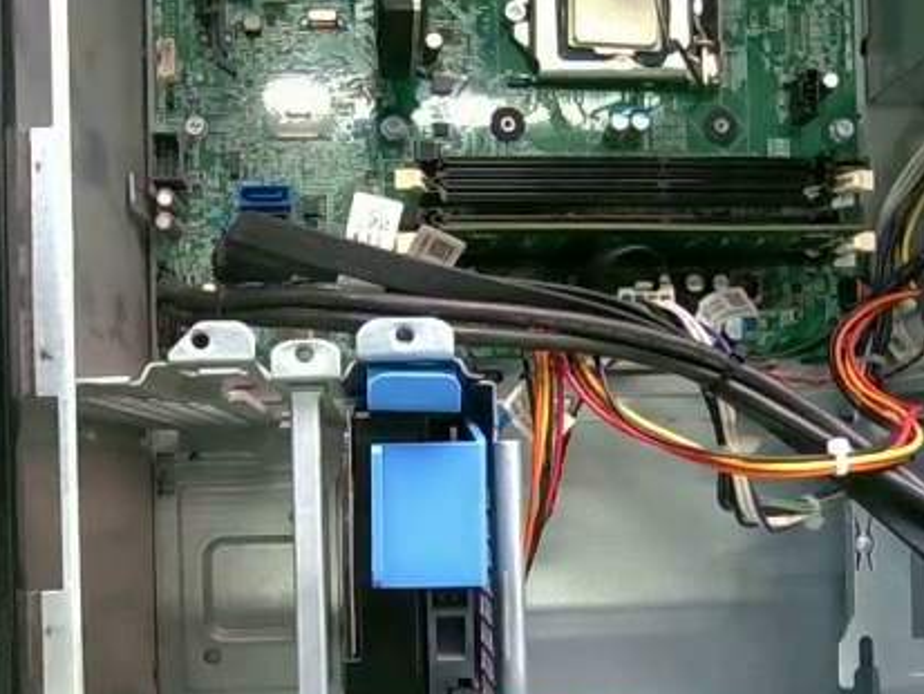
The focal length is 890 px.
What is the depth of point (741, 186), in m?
0.30
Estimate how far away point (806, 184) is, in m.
0.30
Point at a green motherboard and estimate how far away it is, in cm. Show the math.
Pixel: (274, 92)
Opposite edges: (151, 106), (858, 106)
Size in the image = 858 - 151 = 707 px
Physical size ~ 24.5 cm
Depth = focal length * physical size / size in the image = 890 * 24.5 / 707 = 30.8 cm
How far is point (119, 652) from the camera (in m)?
0.25
